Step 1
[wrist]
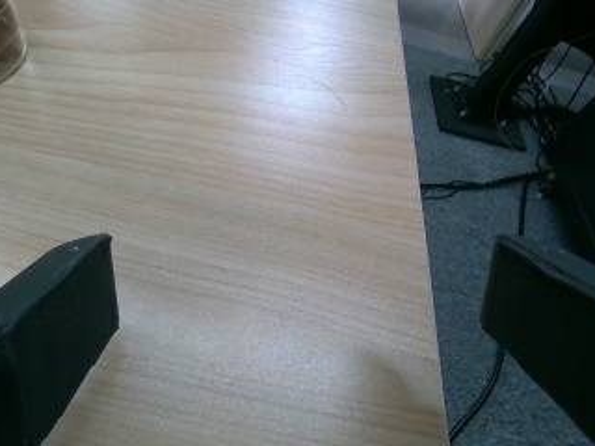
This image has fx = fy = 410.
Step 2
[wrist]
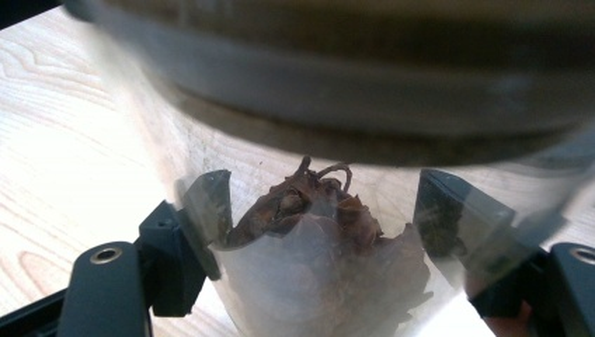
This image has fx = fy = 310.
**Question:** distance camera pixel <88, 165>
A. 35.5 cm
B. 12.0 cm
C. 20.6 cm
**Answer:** C

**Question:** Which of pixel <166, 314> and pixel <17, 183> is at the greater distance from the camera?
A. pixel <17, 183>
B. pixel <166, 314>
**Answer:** A

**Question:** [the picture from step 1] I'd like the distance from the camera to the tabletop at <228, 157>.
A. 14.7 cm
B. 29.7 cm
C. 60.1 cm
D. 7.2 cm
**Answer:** A

